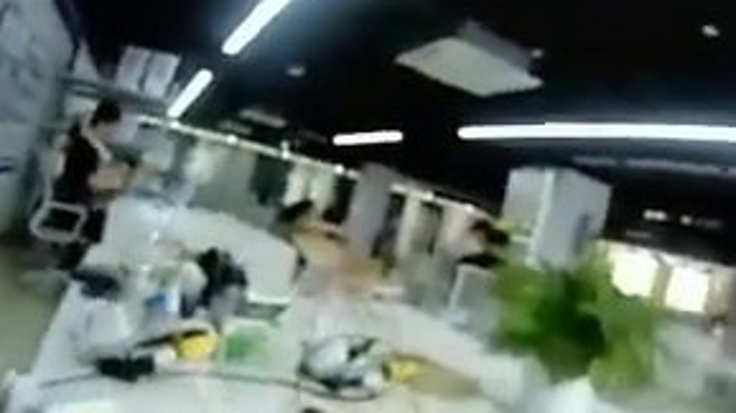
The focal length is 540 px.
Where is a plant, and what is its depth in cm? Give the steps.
Pixel: (566, 319)
Edge pixels: (574, 377), (579, 262)
Apparent size = √((579 − 574)² + (377 − 262)²) = 115 px
Real size ≈ 20.4 cm
Distance = focal length × real size / apparent size = 540 × 20.4 / 115 = 95.8 cm
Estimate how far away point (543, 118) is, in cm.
514.3
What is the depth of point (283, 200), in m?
5.59
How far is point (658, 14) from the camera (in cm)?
289.1
